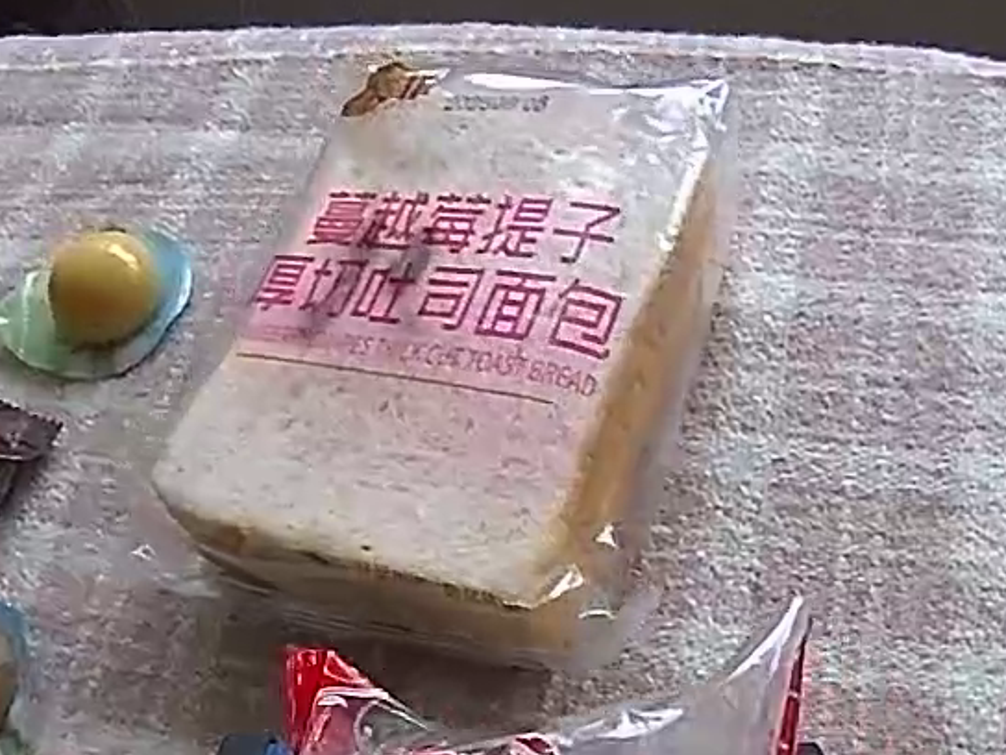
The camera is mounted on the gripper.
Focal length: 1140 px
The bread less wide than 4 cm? nope
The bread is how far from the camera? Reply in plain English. The distance between the lens and the bread is 18.7 cm.
